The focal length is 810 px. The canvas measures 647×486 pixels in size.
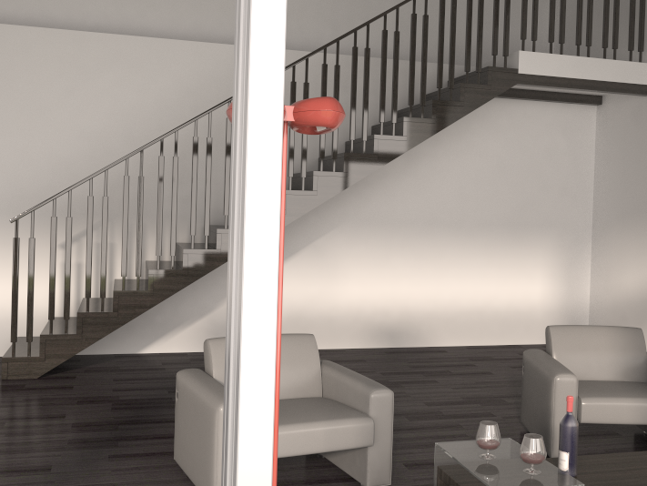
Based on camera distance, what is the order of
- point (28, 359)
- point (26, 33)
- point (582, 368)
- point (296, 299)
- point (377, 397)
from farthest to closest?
point (296, 299) → point (26, 33) → point (28, 359) → point (582, 368) → point (377, 397)

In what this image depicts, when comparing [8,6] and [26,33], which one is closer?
[26,33]

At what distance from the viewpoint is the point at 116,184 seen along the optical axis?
7707 mm

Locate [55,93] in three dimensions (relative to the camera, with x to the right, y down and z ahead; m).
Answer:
(-2.45, -1.37, 7.53)

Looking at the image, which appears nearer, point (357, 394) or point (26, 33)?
point (357, 394)

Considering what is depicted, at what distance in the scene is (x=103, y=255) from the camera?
266 inches

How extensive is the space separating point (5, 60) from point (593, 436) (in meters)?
5.89

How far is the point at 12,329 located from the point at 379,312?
3.52 meters

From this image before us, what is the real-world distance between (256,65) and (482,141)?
7603mm

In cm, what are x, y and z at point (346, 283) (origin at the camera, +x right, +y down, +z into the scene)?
(24, 41, 828)

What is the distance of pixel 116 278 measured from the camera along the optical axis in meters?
7.76

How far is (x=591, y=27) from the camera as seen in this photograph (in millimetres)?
7702

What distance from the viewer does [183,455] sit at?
4.34 meters

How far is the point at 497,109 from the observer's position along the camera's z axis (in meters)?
8.58

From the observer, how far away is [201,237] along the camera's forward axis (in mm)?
7921

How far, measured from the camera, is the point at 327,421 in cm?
399

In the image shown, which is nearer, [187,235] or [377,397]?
[377,397]

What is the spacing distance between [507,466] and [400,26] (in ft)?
22.2

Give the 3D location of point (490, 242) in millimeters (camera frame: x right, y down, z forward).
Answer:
(1814, -4, 8640)

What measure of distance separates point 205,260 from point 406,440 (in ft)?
8.61

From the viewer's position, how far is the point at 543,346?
8720mm

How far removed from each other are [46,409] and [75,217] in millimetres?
2369

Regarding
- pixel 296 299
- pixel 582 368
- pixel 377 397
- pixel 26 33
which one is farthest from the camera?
pixel 296 299
